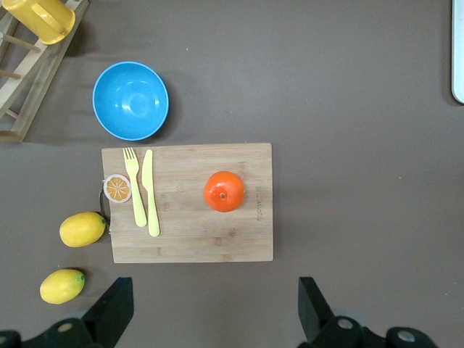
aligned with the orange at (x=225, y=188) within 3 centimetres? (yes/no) yes
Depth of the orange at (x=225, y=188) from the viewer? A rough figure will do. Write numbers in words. forty-nine centimetres
